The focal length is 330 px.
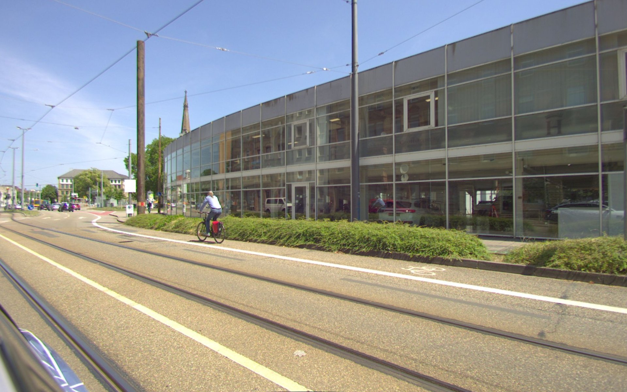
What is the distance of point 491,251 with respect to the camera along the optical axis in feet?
25.3

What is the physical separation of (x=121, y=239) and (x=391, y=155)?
1151cm

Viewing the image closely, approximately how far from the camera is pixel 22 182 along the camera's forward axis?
56.7 metres

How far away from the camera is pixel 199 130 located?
25.4m

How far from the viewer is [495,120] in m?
11.2

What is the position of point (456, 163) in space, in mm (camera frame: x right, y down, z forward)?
(5927, -1209, 13078)

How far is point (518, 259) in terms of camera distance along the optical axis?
6964 mm

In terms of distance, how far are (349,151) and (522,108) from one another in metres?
6.74

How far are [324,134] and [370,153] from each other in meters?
3.00

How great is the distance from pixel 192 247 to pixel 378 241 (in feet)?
20.0

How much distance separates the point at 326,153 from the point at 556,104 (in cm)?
912

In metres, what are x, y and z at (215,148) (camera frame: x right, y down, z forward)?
(-7.95, -3.84, 27.88)

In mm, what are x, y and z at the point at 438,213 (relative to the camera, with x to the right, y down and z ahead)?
(6378, 894, 15988)

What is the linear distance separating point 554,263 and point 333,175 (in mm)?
11714

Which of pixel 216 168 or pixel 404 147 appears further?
pixel 216 168

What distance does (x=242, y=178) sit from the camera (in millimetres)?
20886

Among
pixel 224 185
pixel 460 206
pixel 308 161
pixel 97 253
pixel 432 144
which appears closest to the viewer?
pixel 97 253

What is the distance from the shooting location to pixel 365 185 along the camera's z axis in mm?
14638

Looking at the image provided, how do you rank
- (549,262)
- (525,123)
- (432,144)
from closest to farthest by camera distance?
(549,262) < (525,123) < (432,144)

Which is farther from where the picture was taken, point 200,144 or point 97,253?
point 200,144

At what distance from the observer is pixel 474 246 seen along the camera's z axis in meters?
7.59

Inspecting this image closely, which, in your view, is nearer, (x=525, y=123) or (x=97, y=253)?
(x=97, y=253)

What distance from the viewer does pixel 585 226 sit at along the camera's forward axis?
9.92 meters
